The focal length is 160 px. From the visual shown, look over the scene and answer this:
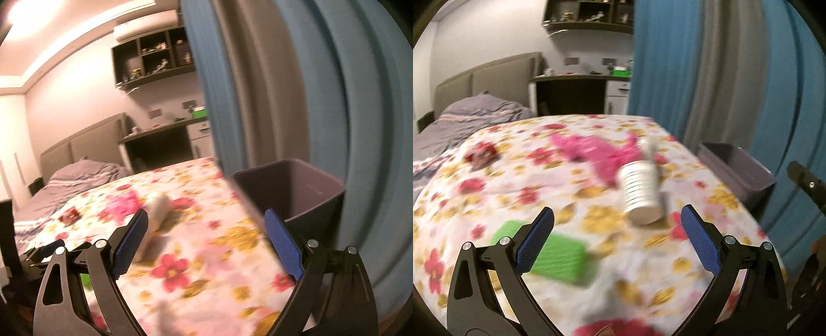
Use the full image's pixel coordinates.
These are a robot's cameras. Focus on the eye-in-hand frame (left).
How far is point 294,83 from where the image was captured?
1.126 ft

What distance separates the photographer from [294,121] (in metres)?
0.394

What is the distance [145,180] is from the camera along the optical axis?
0.645m

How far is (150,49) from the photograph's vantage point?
4.743ft

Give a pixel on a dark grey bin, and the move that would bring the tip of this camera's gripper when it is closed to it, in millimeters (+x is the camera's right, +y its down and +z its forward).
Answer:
(320, 188), offset (302, 15, 212)

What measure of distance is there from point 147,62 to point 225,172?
156.4 centimetres

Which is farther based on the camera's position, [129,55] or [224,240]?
[129,55]

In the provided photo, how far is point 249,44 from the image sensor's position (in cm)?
40.3

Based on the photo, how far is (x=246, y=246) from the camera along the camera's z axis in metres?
0.242

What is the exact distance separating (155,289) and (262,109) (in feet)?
1.816

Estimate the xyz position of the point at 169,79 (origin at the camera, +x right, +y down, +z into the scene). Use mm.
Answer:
(-467, -1149, 1790)

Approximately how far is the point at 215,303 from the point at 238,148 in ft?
2.012

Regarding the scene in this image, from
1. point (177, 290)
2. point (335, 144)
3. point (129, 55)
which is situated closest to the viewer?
point (177, 290)

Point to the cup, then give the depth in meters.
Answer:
(159, 206), 0.346 meters

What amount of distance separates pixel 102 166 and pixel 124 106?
0.825 metres

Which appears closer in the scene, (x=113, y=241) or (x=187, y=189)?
(x=113, y=241)

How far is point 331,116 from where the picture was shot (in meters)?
0.255

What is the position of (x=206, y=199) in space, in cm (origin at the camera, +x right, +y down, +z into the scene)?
(0.4, 8.0, 41.5)

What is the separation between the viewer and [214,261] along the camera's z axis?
9.08 inches
